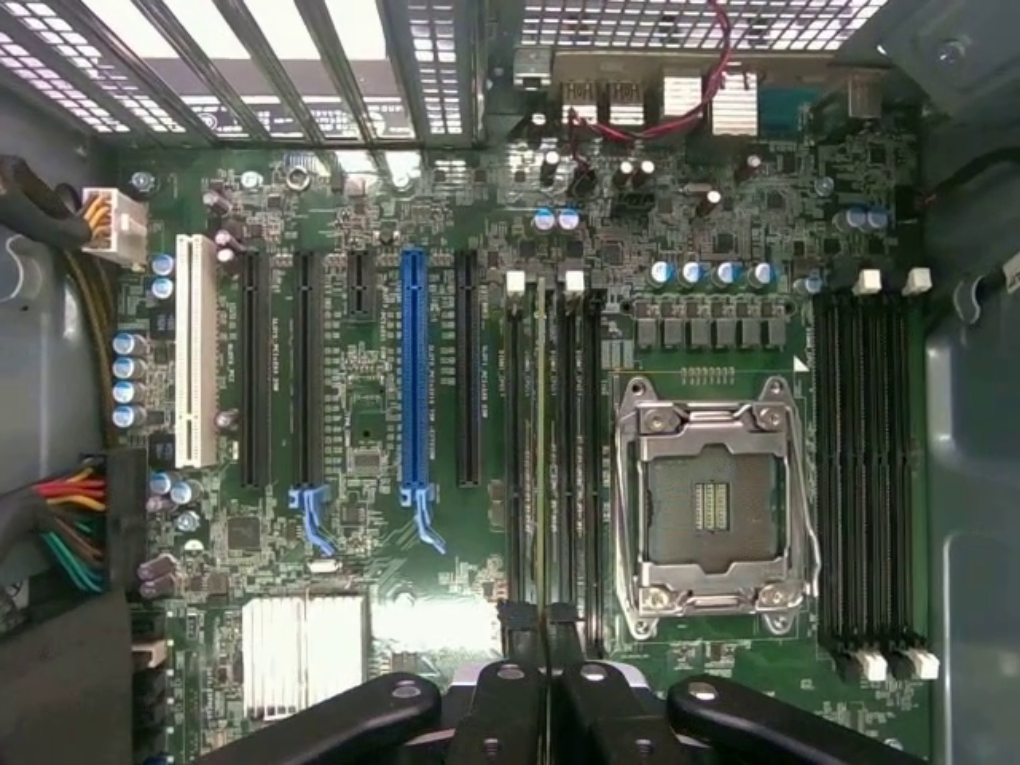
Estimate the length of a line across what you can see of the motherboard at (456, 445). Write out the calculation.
True span ≈ 30.5 cm
Edge pixels: (149, 452), (924, 436)
Span in the image = √((924 − 149)² + (452 − 436)²) = 775 px
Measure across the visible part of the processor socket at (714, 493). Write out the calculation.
True span ≈ 8.3 cm
Edge pixels: (711, 403), (718, 614)
Span in the image = √((718 − 711)² + (614 − 403)²) = 211 px
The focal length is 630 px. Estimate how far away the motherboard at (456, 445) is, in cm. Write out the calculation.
Distance from the camera = focal length × true span ÷ span in the image = 630 × 30.5 ÷ 775 = 24.8 cm
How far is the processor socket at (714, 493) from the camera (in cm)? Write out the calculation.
Distance from the camera = focal length × true span ÷ span in the image = 630 × 8.3 ÷ 211 = 24.8 cm
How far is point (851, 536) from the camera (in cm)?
24.7
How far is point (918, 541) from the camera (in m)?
0.252
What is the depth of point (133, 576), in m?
0.227
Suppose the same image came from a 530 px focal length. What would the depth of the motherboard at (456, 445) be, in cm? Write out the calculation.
Distance from the camera = focal length × true span ÷ span in the image = 530 × 30.5 ÷ 775 = 20.9 cm
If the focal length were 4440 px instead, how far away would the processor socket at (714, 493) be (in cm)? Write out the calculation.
Distance from the camera = focal length × true span ÷ span in the image = 4440 × 8.3 ÷ 211 = 174.7 cm
